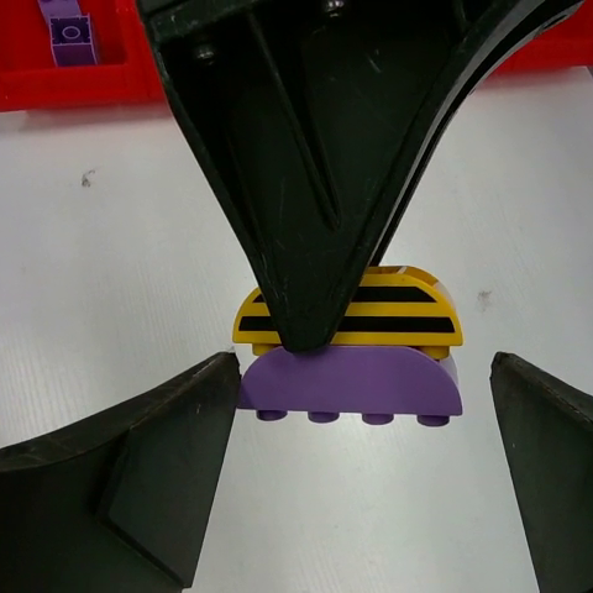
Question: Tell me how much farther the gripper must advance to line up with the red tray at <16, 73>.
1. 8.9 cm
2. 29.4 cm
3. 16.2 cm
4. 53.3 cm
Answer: 2.

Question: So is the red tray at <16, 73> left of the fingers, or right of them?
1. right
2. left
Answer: 2.

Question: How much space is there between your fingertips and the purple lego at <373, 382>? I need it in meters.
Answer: 0.021 m.

